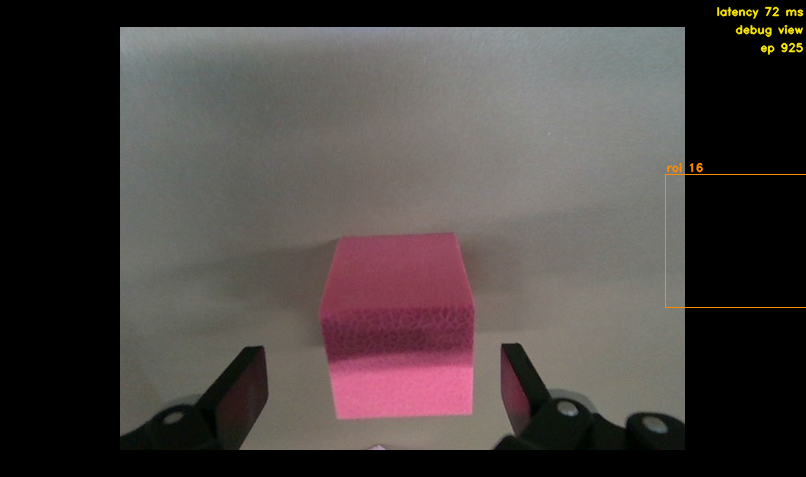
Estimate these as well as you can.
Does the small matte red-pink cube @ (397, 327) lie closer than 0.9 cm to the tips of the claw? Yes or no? no
